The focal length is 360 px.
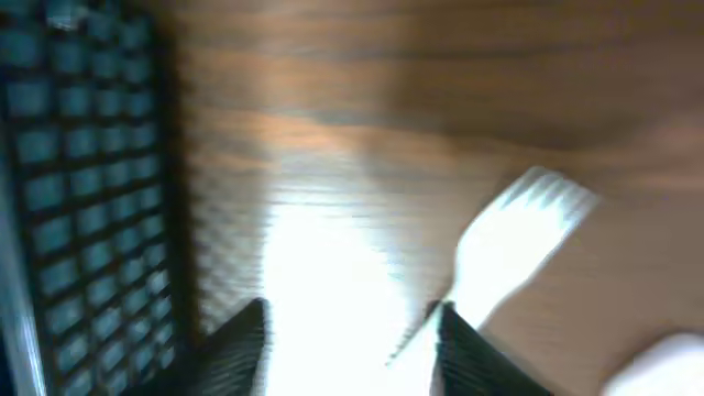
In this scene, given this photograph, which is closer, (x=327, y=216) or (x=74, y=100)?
(x=74, y=100)

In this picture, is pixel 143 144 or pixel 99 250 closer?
pixel 99 250

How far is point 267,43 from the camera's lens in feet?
0.478

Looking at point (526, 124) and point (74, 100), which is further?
point (526, 124)

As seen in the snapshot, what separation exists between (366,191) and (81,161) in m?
0.101

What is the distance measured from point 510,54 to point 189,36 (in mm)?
130

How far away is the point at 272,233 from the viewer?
0.164 meters

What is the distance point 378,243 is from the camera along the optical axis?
15.9cm

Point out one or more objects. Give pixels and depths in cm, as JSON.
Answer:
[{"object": "white fork", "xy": [514, 224], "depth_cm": 14.9}]

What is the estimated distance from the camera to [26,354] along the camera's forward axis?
93 millimetres

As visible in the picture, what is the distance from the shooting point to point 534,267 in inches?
5.99

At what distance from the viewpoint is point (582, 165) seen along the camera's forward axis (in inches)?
5.54

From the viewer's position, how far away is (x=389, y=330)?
0.167 metres

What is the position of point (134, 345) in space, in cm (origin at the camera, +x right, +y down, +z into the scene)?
(-8.0, 5.6, 13.2)

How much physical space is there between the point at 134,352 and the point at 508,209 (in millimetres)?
157

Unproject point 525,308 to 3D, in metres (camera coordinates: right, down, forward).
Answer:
(0.078, 0.050, 0.157)

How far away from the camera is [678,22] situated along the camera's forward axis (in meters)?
0.126
